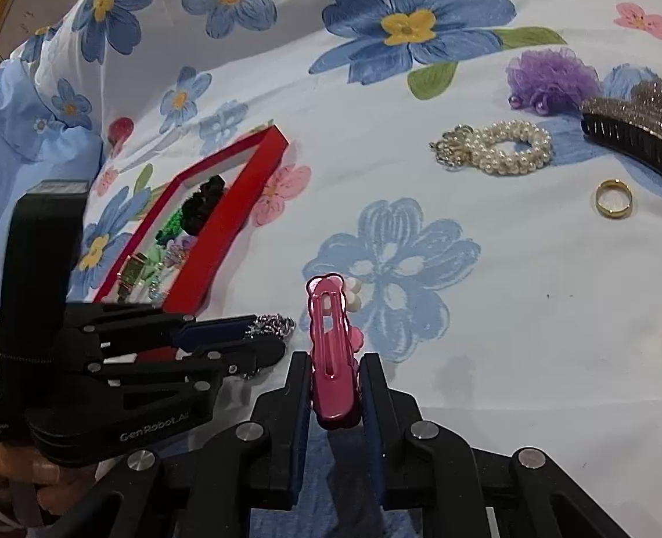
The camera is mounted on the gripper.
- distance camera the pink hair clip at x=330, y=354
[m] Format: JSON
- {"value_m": 0.124}
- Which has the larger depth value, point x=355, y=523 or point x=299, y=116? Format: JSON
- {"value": "point x=299, y=116"}
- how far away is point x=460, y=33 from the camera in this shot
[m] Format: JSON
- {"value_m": 0.335}
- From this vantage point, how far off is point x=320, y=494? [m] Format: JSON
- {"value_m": 0.131}
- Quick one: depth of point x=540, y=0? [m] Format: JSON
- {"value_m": 0.292}
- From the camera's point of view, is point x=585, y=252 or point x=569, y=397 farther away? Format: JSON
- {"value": "point x=585, y=252"}
